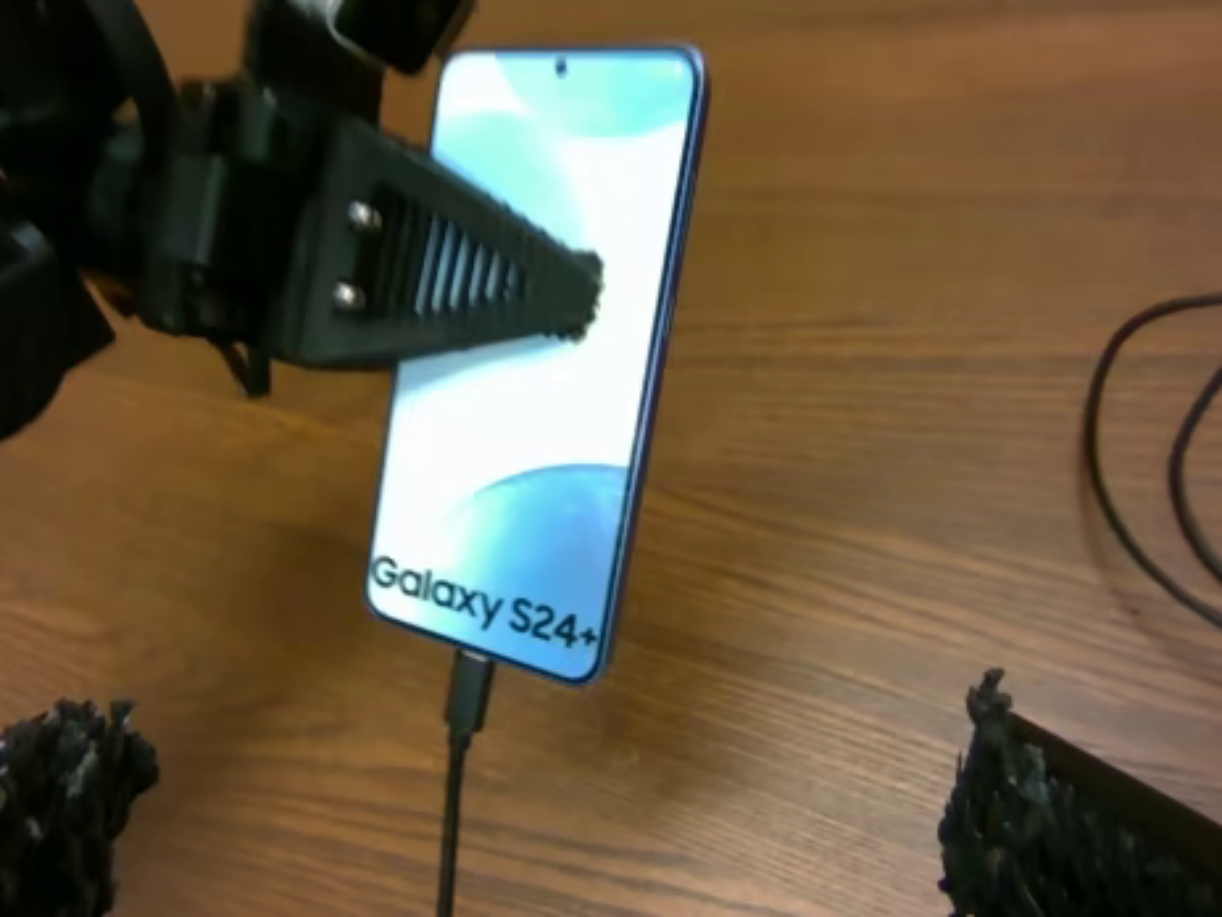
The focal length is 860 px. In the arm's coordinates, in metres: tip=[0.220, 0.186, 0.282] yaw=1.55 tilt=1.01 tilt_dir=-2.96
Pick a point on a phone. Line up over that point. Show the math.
Phone: at (567, 125)
Going straight down, the gripper lands at: (776, 905)
Gap right in the image ≈ -0.010 m
Gap up in the image ≈ 0.158 m
Image right, in the arm's axes = (cos(yaw), sin(yaw)) = (cos(1.55), sin(1.55)) = (0.021, 1.000)
Image up, in the arm's axes = (-sin(yaw), cos(yaw)) = (-1.000, 0.021)
Move = gap right × image right + gap up × image up = -0.010 × (0.021, 1.000) + 0.158 × (-1.000, 0.021) = (-0.158, -0.007) m
Goal = tip + move = (0.220, 0.186) + (-0.158, -0.007) = (0.062, 0.179) m
Length of the move = √((-0.158)² + (-0.007)²) = 0.158 m
Lined up before moving (within 0.02 m)? 0.158 ≥ 0.02, so no
